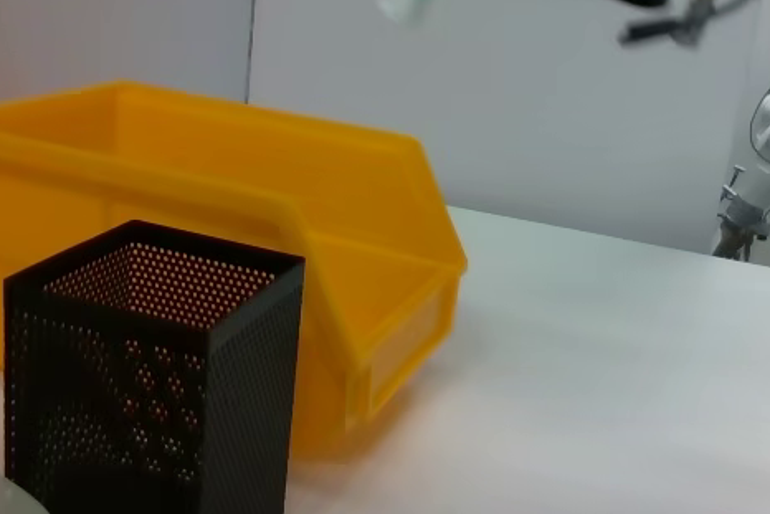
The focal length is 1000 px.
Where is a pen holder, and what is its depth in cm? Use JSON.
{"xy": [152, 390], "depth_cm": 30.3}
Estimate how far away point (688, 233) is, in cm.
81.4
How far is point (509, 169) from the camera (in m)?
0.835
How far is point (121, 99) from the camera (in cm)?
56.0
